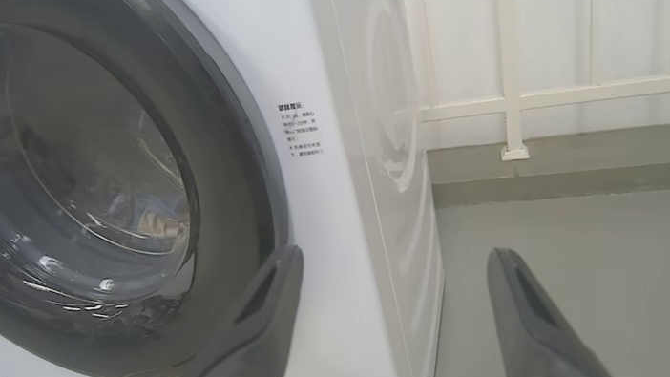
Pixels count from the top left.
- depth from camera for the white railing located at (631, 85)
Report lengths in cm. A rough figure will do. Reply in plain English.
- The camera is separated from the white railing located at (631, 85) by 99 cm.
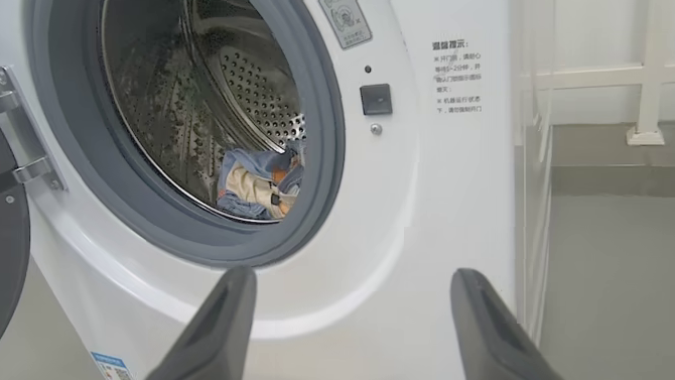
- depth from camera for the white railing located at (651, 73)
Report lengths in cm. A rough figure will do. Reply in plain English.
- The camera is separated from the white railing located at (651, 73) by 93 cm.
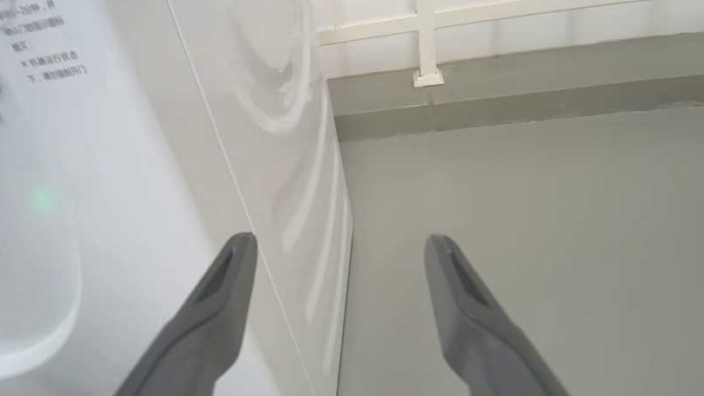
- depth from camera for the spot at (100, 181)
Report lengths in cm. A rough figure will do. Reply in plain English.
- The camera is separated from the spot at (100, 181) by 20 cm.
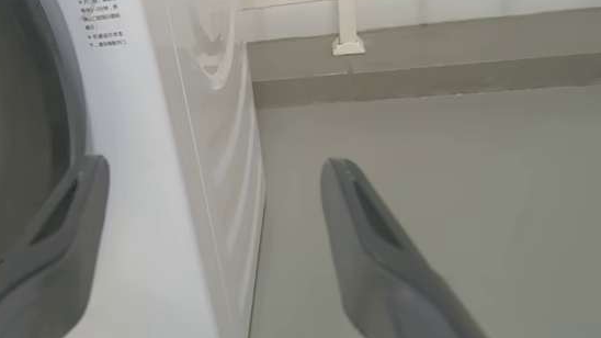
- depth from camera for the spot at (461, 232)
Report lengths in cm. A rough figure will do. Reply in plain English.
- The camera is separated from the spot at (461, 232) by 82 cm.
